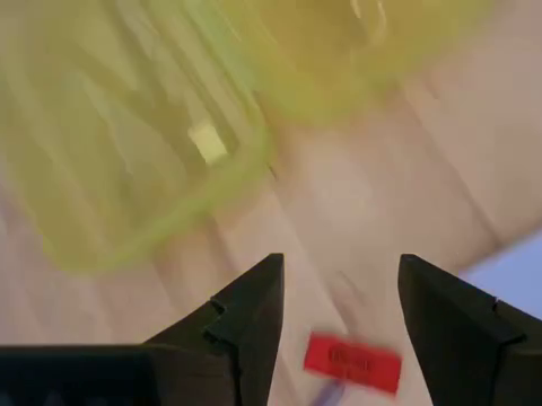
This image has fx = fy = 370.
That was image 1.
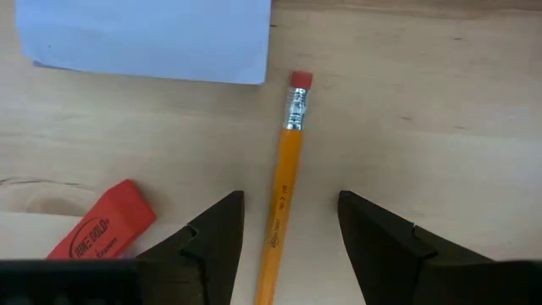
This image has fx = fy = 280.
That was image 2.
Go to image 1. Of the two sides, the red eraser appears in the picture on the right.
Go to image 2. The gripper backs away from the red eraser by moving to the right.
